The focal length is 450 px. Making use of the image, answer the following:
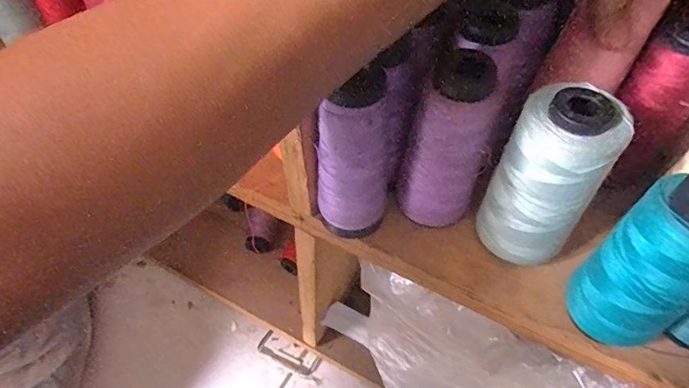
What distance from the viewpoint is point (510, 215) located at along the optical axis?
0.260m

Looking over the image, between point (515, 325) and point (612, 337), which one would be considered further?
point (515, 325)

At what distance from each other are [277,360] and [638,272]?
19.61 inches

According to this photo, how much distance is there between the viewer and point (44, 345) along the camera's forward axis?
20.38 inches

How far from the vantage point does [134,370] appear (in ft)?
2.002

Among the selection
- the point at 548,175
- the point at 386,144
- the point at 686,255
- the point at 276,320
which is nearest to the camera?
the point at 686,255

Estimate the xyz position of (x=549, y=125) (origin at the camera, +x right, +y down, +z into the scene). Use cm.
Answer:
(9.8, -3.3, 21.8)

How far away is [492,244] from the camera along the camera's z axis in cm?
28.8

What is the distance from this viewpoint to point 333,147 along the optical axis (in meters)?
0.251

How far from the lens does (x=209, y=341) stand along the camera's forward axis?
627 millimetres

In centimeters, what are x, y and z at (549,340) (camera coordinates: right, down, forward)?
(12.7, 9.0, 27.5)

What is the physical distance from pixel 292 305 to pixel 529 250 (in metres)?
0.393

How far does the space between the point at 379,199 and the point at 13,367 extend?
1.540 ft

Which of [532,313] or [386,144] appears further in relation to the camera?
[532,313]

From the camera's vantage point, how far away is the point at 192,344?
2.060ft

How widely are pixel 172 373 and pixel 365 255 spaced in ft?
1.422

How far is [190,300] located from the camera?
66.3cm

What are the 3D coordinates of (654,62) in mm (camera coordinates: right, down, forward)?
(178, -76, 263)

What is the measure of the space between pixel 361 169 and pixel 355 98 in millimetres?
48

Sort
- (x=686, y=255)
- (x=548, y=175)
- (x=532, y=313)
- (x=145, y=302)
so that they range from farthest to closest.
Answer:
1. (x=145, y=302)
2. (x=532, y=313)
3. (x=548, y=175)
4. (x=686, y=255)

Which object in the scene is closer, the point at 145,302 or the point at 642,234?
the point at 642,234

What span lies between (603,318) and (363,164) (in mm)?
155

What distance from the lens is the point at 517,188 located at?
248 mm
